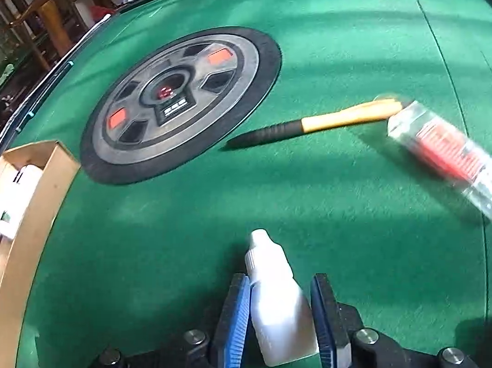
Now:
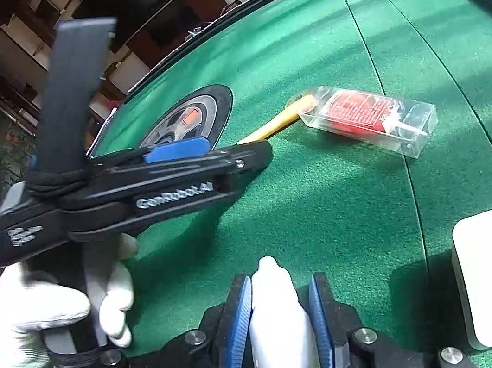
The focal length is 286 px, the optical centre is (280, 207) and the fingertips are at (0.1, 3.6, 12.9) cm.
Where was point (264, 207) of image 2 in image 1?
[333, 213]
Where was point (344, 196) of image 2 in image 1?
[424, 234]
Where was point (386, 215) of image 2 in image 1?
[461, 269]
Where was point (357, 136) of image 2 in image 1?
[445, 175]
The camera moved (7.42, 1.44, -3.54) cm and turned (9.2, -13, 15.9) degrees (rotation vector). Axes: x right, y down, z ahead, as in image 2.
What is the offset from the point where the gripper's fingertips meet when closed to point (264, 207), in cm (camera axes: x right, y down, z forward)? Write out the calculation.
In image 1: (333, 213)
Lens distortion: small
Without the rotation = (333, 213) rotated by (-9.2, 13, -15.9) degrees = (411, 236)
Parallax in x = 411 - 264 = 147 px
Pixels from centre = 411 - 280 = 131 px
Depth = (focal length * move right - pixels from centre * move ahead) / parallax = (286 * 7.42 - 131 * (-3.54)) / 147 = (2122.12 - (-463.74)) / 147 = 2585.86 / 147 = 17.6 cm
Right of the camera = (x - centre x) * depth / focal length = (264 - 280) * 17.6 / 286 = -1.0 cm
Down from the camera = (y - centre y) * depth / focal length = (207 - 207) * 17.6 / 286 = 0.0 cm
Offset = (right, down, depth) - fingertips = (-1.0, 0.0, 17.6) - (0.1, 3.6, 12.9) = (-1.1, -3.6, 4.7) cm
Is that point where the fingertips would close? no
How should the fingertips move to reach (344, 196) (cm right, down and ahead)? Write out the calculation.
In image 1: (424, 234)
Lens distortion: too large to triangulate
Depth by eye ≈ 14.8 cm
Right of the camera = (x - centre x) * depth / focal length = (344 - 280) * 14.8 / 286 = 3.3 cm
Down from the camera = (y - centre y) * depth / focal length = (196 - 207) * 14.8 / 286 = -0.6 cm
Offset = (right, down, depth) - fingertips = (3.3, -0.6, 14.8) - (0.1, 3.6, 12.9) = (3.2, -4.2, 1.9) cm
Is that point where the fingertips would close? no
